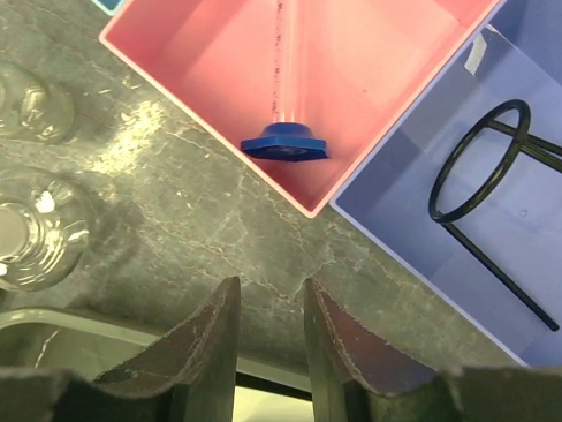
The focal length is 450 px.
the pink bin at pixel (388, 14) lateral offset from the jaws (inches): 3.0 right
